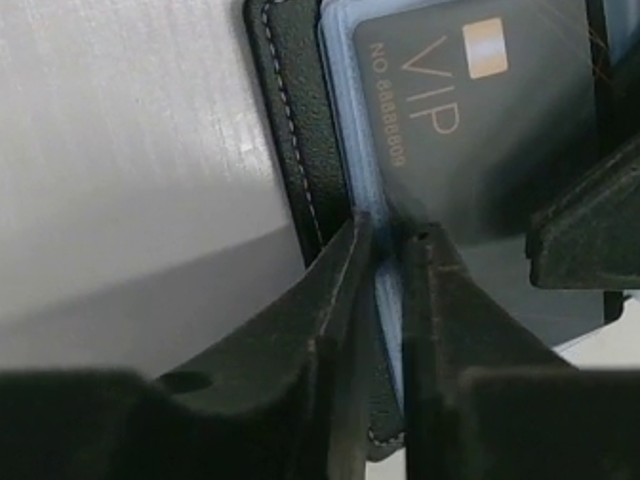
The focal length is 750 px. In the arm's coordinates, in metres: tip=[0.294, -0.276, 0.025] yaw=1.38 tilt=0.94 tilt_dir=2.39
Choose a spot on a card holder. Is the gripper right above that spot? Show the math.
Card holder: at (284, 8)
Where the gripper would land: (398, 239)
Gap right in the picture ≈ -0.022 m
Gap up in the picture ≈ 0.045 m
Picture right, in the arm's axes = (cos(yaw), sin(yaw)) = (cos(1.38), sin(1.38)) = (0.190, 0.982)
Picture up, in the arm's axes = (-sin(yaw), cos(yaw)) = (-0.982, 0.190)
Move = gap right × picture right + gap up × picture up = -0.022 × (0.190, 0.982) + 0.045 × (-0.982, 0.190) = (-0.048, -0.013) m
New position = tip + move = (0.294, -0.276) + (-0.048, -0.013) = (0.246, -0.289) m
Distance to move = √((-0.048)² + (-0.013)²) = 0.050 m
Lined up (within 0.02 m)? 0.050 ≥ 0.02, so no
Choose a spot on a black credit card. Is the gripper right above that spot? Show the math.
Black credit card: at (488, 84)
Where the gripper would land: (398, 239)
Gap right in the picture ≈ 0.018 m
Gap up in the picture ≈ 0.031 m
Picture right, in the arm's axes = (cos(yaw), sin(yaw)) = (cos(1.38), sin(1.38)) = (0.190, 0.982)
Picture up, in the arm's axes = (-sin(yaw), cos(yaw)) = (-0.982, 0.190)
Move = gap right × picture right + gap up × picture up = 0.018 × (0.190, 0.982) + 0.031 × (-0.982, 0.190) = (-0.027, 0.024) m
New position = tip + move = (0.294, -0.276) + (-0.027, 0.024) = (0.267, -0.252) m
Distance to move = √((-0.027)² + 0.024²) = 0.036 m
Lined up (within 0.02 m)? 0.036 ≥ 0.02, so no
